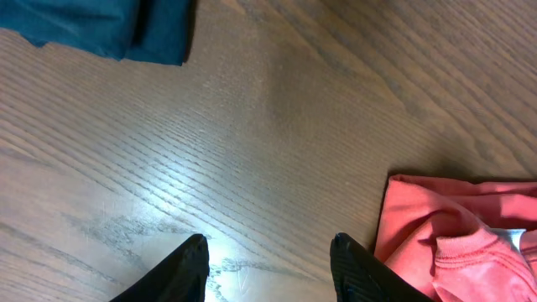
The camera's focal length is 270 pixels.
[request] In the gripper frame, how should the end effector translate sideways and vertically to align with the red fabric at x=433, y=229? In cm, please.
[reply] right: 13.5 / down: 8.3
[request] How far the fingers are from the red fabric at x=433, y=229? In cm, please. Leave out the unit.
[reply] 18.8
